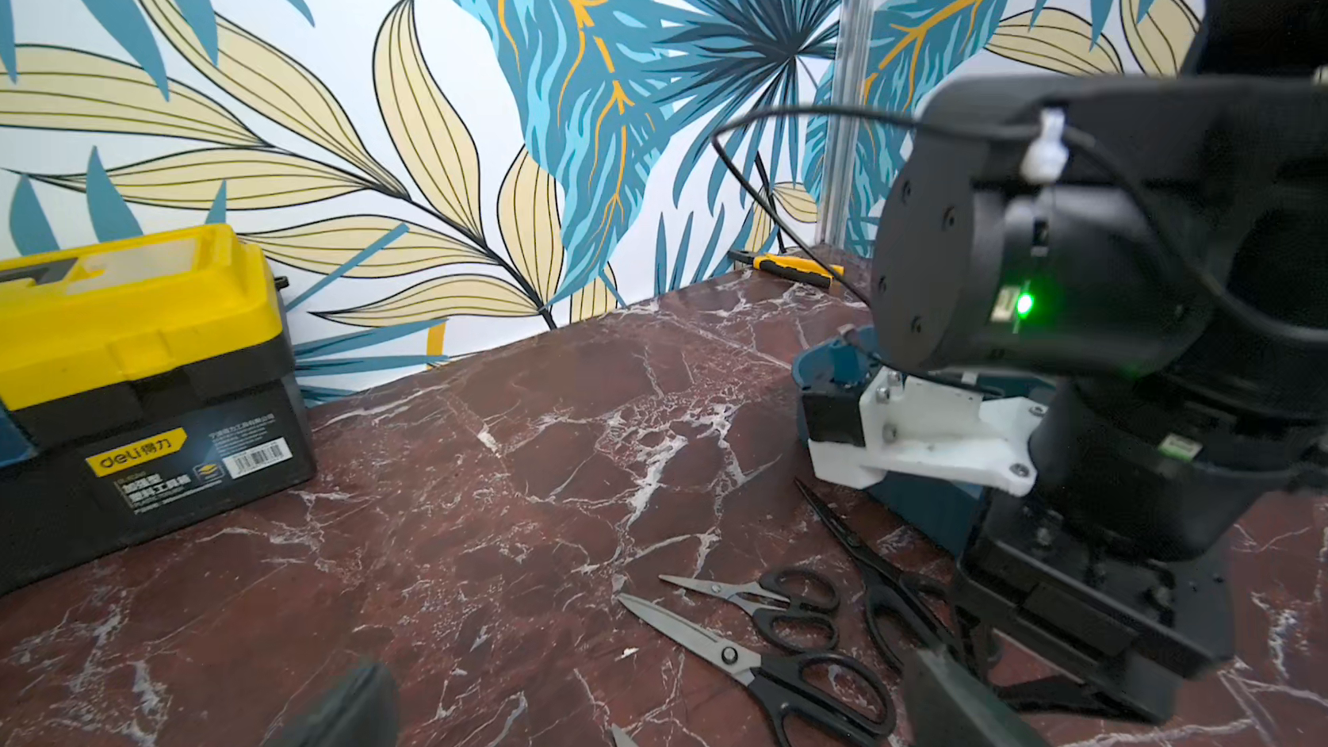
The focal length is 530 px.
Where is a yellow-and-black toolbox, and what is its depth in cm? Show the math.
Location: (97, 411)
Edge pixels: (49, 254), (102, 554)
Span in pixels = sqrt((102 - 49)^2 + (554 - 254)^2) = 305 px
True span ≈ 21.4 cm
Distance from the camera = focal length * true span / span in pixels = 530 * 21.4 / 305 = 37.2 cm
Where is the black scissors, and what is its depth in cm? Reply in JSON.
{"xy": [896, 590], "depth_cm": 34.6}
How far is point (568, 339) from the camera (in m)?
0.656
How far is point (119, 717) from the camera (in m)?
0.302
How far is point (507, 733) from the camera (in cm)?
28.9
